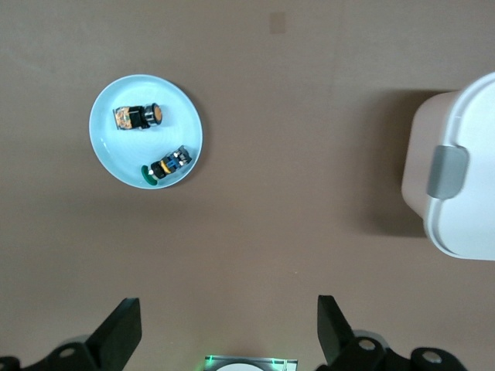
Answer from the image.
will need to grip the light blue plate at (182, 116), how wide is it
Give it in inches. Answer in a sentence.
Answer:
Edge to edge, the light blue plate at (182, 116) spans 7.3 in.
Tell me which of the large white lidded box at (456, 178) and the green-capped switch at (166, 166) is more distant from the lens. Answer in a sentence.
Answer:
When the large white lidded box at (456, 178) and the green-capped switch at (166, 166) are compared by camera distance, the farther is the green-capped switch.
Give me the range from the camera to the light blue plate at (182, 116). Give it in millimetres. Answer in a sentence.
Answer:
From where the picture was taken, the light blue plate at (182, 116) is about 489 mm away.
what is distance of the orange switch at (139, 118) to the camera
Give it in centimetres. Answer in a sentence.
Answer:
Seen from the camera, the orange switch at (139, 118) lies at a depth of 46.5 cm.
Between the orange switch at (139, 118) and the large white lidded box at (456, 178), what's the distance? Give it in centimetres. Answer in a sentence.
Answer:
In the real scene, the orange switch at (139, 118) and the large white lidded box at (456, 178) are separated by 44.3 cm, point to point.
